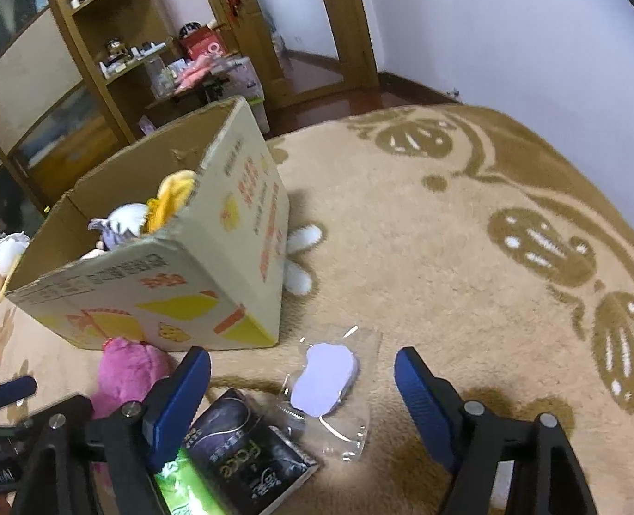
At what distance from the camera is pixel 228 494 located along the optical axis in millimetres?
99

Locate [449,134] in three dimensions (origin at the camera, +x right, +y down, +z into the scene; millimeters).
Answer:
(159, -148, 292)

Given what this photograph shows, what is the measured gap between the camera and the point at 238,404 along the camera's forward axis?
0.438 feet

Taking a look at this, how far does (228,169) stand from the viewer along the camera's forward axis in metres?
0.138

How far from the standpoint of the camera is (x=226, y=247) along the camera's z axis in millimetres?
127

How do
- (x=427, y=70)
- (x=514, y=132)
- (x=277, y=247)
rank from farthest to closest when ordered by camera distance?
(x=427, y=70)
(x=514, y=132)
(x=277, y=247)

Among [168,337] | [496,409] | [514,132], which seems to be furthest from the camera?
[514,132]

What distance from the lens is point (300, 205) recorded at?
25.9 centimetres

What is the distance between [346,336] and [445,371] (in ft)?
0.209

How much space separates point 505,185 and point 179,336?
30.3cm

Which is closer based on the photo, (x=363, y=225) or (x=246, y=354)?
(x=246, y=354)

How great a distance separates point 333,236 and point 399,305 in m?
0.080

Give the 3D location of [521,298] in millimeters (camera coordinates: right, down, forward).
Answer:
(134, 24, 150)

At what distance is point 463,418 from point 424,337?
0.303 ft

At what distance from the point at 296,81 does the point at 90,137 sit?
1.444 meters

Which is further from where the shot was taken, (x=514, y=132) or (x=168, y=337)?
(x=514, y=132)

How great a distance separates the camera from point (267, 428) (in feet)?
0.402

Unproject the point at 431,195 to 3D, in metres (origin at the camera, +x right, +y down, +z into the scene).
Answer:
(0.098, -0.054, 0.226)

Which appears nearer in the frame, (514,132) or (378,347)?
(378,347)

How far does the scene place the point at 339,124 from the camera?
1.166 feet

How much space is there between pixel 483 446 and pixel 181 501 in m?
0.144

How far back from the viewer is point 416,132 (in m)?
0.304

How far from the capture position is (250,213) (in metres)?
0.161
